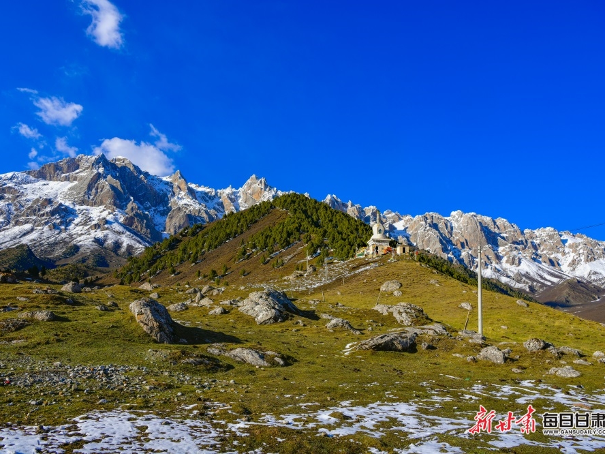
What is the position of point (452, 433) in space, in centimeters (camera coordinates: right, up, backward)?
(799, -1104, -2202)

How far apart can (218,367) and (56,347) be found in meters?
16.5

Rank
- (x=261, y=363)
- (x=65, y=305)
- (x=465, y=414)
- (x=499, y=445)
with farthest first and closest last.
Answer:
1. (x=65, y=305)
2. (x=261, y=363)
3. (x=465, y=414)
4. (x=499, y=445)

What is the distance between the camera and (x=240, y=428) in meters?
21.2

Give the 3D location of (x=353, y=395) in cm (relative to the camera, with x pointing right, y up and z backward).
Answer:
(371, -1239, -3016)

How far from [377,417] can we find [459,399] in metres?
9.14

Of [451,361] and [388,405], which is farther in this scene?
[451,361]

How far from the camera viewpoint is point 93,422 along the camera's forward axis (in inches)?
821

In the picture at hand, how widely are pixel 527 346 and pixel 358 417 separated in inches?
1553

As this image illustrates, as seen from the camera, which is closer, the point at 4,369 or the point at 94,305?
the point at 4,369

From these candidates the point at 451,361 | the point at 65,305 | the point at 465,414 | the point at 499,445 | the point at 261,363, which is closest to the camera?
the point at 499,445

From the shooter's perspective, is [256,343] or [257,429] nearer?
[257,429]

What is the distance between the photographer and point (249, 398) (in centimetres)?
2801

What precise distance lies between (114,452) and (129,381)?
14.1 metres

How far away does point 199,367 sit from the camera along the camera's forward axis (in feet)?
121

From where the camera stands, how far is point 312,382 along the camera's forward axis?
34.9 meters

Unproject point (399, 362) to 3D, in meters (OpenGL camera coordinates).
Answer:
(11.29, -15.91, -48.10)

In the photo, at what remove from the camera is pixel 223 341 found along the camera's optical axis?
5304 centimetres

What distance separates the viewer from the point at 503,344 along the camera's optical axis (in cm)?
5804

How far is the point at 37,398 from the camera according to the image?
80.0ft

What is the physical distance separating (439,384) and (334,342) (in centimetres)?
2434

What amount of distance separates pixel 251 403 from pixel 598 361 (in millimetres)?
44870

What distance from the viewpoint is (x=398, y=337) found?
5620 centimetres
